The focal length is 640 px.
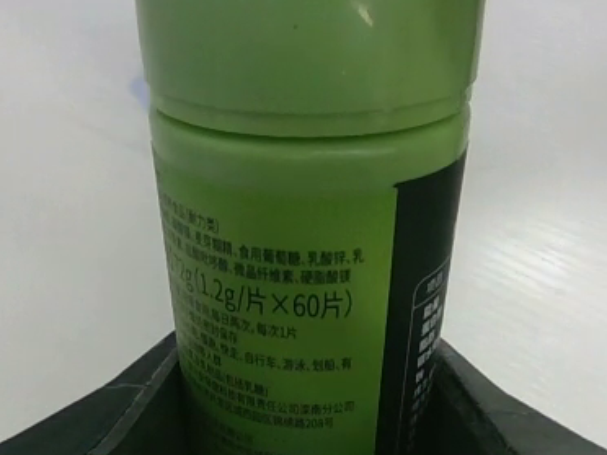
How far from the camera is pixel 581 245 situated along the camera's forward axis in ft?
1.124

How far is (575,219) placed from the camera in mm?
346

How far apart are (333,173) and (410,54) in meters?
0.017

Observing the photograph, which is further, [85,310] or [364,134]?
[85,310]

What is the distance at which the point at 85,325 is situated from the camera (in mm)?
340

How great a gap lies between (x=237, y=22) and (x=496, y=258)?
0.963ft

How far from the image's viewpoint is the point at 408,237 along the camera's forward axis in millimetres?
88

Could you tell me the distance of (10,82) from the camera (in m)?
0.379

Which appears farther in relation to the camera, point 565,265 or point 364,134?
point 565,265

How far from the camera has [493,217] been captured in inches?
13.70

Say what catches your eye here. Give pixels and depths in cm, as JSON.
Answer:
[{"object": "green pill bottle", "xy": [310, 206], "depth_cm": 8.1}]

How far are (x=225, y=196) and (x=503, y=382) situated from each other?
281mm

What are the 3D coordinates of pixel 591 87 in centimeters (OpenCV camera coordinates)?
(16.3, -7.9, 36.6)

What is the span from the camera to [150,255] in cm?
34.9

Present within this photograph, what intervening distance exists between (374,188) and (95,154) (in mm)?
314

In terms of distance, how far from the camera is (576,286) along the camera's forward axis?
1.105 ft

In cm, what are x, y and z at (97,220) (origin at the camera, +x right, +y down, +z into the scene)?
(-11.5, -0.3, 35.5)

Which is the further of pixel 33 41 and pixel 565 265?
pixel 33 41
